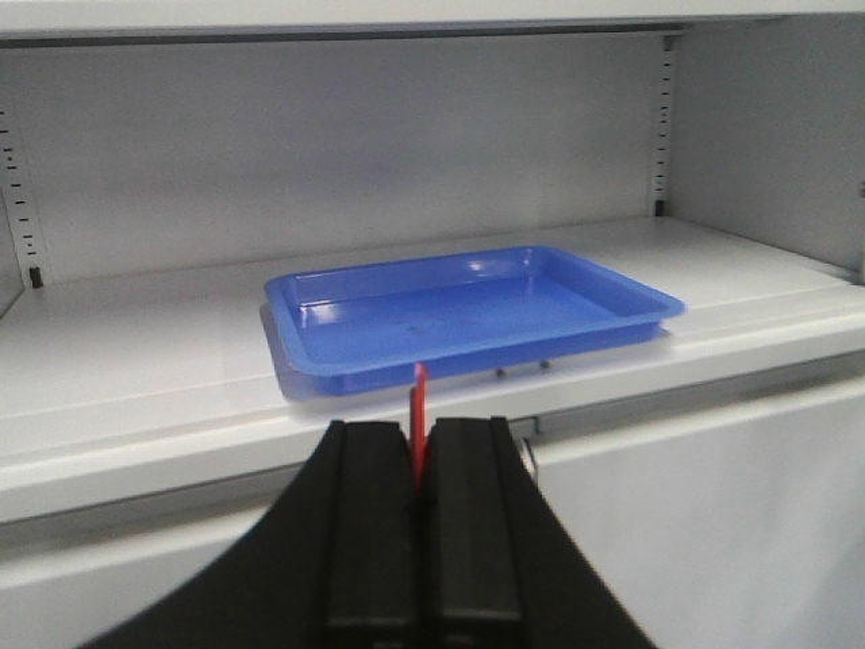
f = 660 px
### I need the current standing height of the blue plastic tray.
It's 3.7 centimeters tall.

